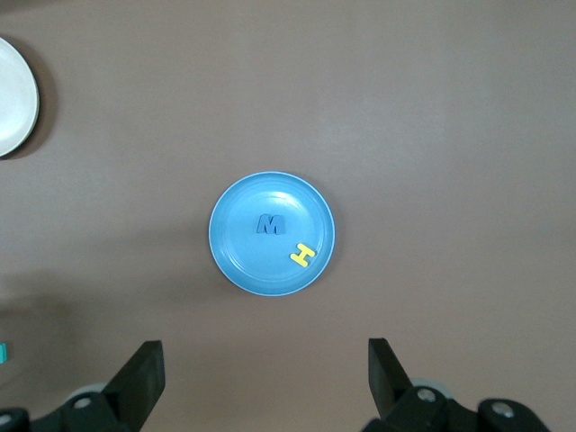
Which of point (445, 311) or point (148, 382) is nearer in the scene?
point (148, 382)

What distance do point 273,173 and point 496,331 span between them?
0.453 meters

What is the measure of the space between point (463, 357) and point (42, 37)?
0.859 m

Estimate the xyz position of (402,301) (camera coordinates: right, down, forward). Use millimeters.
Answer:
(186, 138, 574)

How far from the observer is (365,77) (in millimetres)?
539

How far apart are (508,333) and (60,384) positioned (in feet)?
2.549

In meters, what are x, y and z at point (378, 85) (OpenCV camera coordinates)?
(0.137, -0.206, 0.539)

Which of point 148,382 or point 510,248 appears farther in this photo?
point 510,248

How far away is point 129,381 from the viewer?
0.116m

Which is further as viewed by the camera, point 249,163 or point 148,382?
point 249,163

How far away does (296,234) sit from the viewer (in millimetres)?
560

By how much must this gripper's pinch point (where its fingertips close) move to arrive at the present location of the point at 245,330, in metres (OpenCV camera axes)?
(-0.065, 0.132, 0.424)

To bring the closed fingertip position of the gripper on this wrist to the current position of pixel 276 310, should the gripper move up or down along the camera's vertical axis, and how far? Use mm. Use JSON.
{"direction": "down", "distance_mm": 96}

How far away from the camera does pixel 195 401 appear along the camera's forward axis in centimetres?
60.6

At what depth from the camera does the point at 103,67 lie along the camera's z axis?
1.796 feet

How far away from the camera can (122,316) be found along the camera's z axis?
0.592 m

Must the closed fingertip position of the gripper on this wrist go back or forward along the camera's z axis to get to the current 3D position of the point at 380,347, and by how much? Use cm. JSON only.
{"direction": "back", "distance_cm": 2.8}

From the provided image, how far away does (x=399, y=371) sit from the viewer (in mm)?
119

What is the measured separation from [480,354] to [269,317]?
360 mm

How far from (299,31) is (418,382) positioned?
0.607 m

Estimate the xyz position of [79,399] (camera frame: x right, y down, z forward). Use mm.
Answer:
(-63, 54, 103)

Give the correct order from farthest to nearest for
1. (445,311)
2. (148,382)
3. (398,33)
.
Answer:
(445,311)
(398,33)
(148,382)

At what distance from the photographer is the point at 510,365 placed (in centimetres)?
58.1

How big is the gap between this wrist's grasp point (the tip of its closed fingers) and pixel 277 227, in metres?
0.397

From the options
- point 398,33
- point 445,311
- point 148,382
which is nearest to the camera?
point 148,382

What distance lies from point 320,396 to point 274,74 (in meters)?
0.541

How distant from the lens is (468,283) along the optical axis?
1.864 feet
